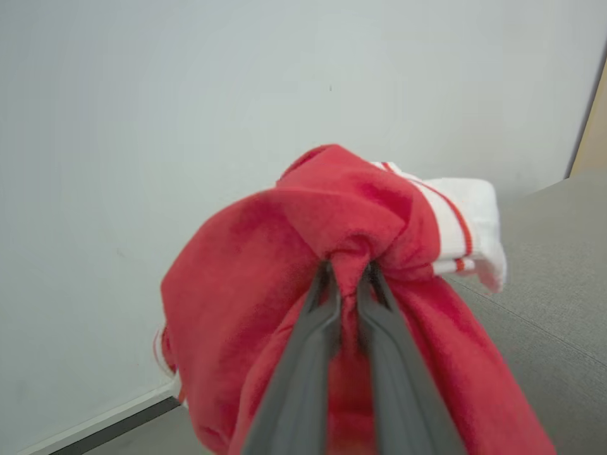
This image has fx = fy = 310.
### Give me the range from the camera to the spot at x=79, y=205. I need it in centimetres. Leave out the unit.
47.7

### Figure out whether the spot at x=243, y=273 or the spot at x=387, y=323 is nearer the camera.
spot at x=387, y=323

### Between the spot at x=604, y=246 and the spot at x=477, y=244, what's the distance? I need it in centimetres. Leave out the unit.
57.3

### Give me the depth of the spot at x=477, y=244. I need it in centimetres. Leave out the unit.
10.1

